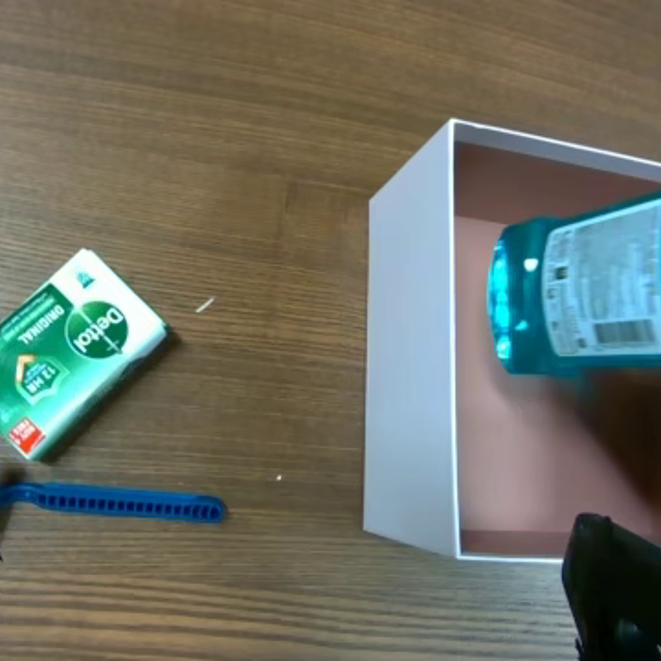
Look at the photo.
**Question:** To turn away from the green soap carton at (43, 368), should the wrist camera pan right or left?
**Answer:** Right

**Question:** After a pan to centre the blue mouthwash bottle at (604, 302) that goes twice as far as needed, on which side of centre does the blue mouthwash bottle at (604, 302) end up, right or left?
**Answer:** Left

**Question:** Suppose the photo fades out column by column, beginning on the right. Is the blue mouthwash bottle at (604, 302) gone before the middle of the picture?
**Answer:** Yes

